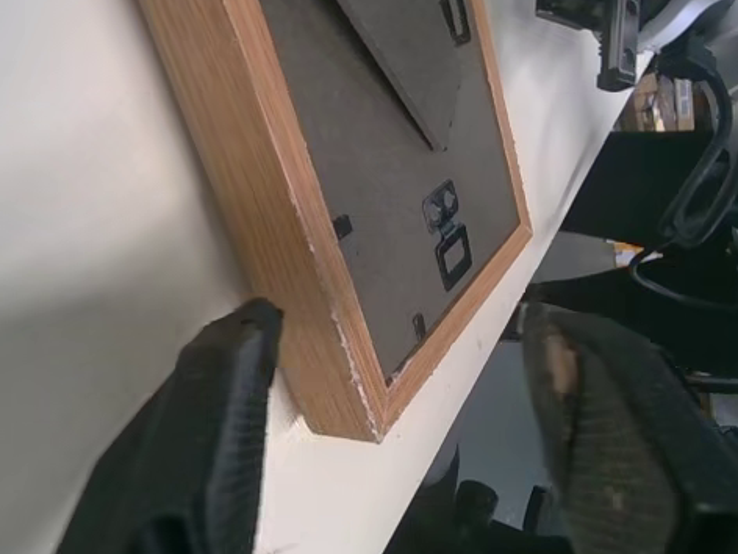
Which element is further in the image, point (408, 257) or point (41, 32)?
point (408, 257)

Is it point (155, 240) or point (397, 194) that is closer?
point (155, 240)

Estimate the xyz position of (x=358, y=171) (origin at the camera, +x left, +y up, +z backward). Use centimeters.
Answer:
(0.2, 2.4, -13.9)

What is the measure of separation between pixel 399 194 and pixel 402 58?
0.110ft

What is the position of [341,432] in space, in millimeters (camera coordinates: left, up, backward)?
(7, -37, -147)

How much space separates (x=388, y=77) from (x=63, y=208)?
0.268ft

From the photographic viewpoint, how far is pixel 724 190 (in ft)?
0.910

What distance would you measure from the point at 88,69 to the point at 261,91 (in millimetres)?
31

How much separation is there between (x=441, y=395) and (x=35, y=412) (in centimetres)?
15.0

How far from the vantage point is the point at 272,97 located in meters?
0.116

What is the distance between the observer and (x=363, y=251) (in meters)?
0.140

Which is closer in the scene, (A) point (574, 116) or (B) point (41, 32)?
(B) point (41, 32)

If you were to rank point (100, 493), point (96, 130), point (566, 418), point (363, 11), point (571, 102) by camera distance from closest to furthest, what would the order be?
1. point (100, 493)
2. point (566, 418)
3. point (96, 130)
4. point (363, 11)
5. point (571, 102)

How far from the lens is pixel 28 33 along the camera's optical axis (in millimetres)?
98

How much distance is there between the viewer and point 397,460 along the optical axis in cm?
19.4

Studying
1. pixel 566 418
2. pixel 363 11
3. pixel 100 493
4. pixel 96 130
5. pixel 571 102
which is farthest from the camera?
pixel 571 102

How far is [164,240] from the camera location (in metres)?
0.119

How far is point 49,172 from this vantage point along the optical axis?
0.101 metres

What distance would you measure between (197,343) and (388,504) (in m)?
0.115

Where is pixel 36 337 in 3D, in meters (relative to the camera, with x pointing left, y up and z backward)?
(0.054, -0.010, -0.099)

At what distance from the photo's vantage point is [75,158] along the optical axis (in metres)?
0.105

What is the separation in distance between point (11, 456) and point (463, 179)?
140 mm

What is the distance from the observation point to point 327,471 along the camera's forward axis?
16.1 cm
